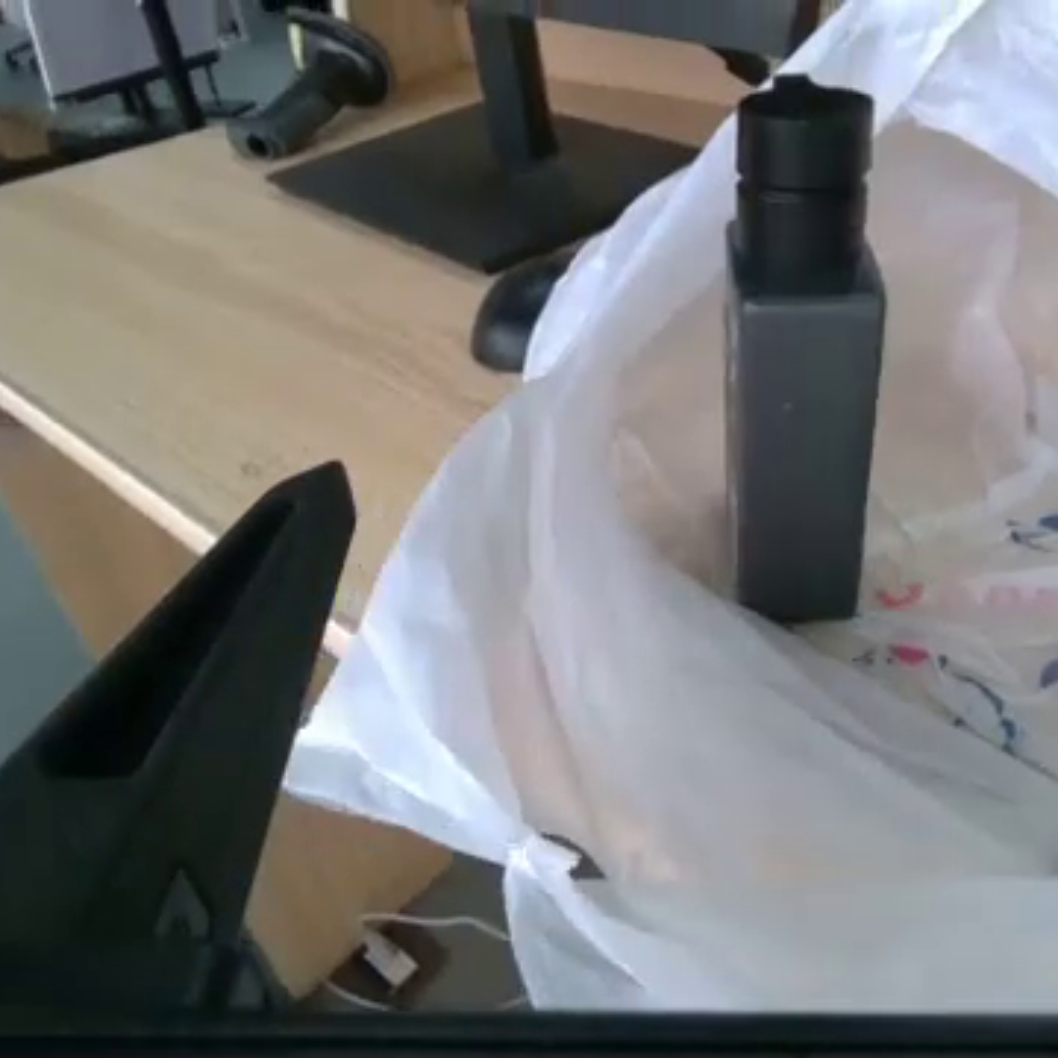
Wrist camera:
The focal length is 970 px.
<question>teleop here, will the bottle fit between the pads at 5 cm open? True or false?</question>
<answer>true</answer>
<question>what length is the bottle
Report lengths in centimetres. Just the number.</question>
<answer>14.1</answer>
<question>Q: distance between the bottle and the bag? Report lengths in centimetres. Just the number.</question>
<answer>7.3</answer>
